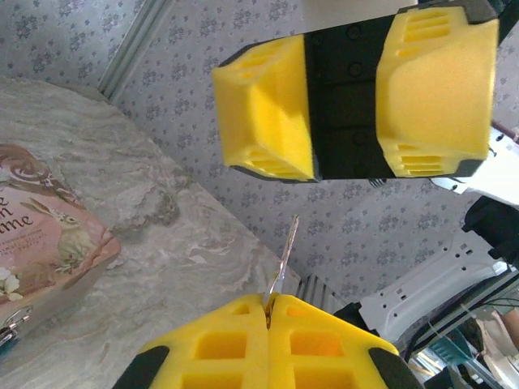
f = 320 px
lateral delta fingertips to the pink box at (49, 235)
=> Just about 20.9 centimeters left.
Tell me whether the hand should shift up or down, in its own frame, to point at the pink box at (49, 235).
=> Move the gripper down.
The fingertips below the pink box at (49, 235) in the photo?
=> Yes.
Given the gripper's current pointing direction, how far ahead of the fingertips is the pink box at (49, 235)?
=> That'd be 18.4 centimeters.
